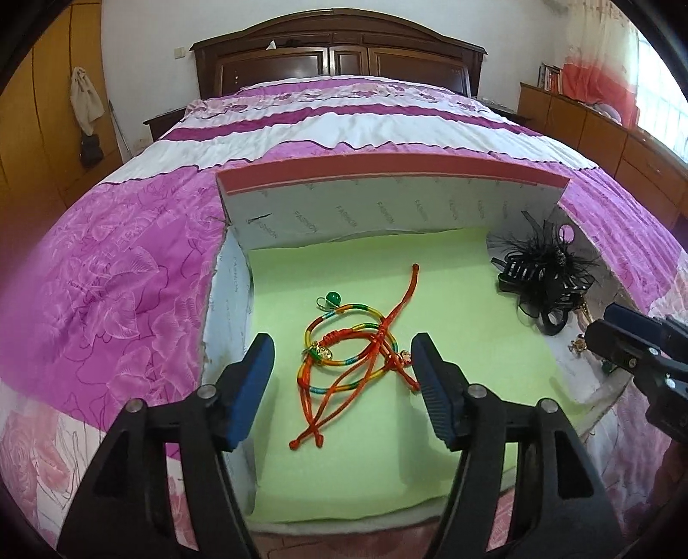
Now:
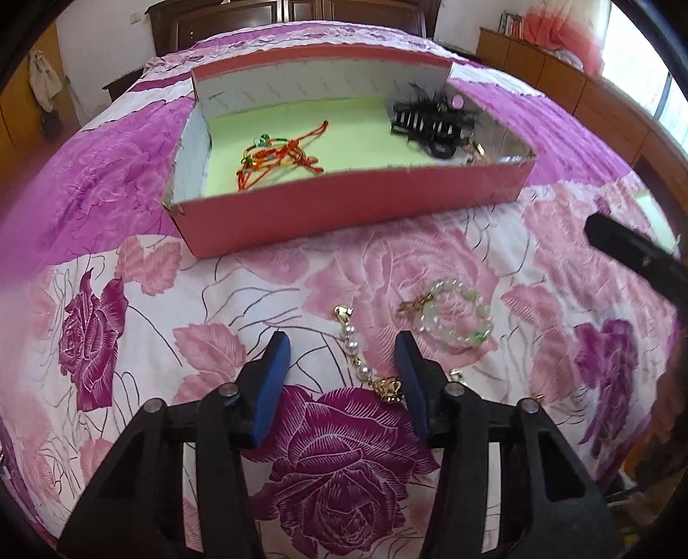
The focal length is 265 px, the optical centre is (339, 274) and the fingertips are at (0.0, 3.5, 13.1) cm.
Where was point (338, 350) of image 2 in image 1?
out of view
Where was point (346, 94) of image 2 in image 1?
[446, 224]
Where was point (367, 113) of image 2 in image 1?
[466, 250]
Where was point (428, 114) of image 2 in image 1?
[546, 269]
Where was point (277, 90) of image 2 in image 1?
[351, 215]
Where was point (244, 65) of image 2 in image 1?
[302, 175]
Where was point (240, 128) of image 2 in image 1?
[294, 268]
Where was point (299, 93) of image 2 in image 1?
[383, 221]
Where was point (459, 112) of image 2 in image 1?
[576, 262]
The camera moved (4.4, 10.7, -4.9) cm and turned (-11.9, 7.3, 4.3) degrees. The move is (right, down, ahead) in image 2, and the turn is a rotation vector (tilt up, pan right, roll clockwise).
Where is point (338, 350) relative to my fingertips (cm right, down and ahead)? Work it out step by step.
Same point in image 1: out of view, so can't triangulate
Estimated depth ~ 12.3 cm
Right of the camera = (x - centre x) * depth / focal length = (338 - 339) * 12.3 / 265 = 0.0 cm
Down from the camera = (y - centre y) * depth / focal length = (350 - 274) * 12.3 / 265 = 3.5 cm
From the fingertips = (right, down, depth) - fingertips = (0.0, 3.5, 12.3) - (0.0, 3.5, 13.1) = (0.0, 0.0, -0.8) cm
Between the fingers? yes
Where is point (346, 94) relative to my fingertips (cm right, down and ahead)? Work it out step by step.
Same point in image 1: (446, 224)
Lens distortion: too large to triangulate
Estimated depth ~ 23.2 cm
Right of the camera ~ 0.8 cm
Down from the camera ~ -18.9 cm
From the fingertips = (right, down, depth) - fingertips = (0.8, -18.9, 23.2) - (0.0, 3.5, 13.1) = (0.8, -22.4, 10.1) cm
Between the fingers? no
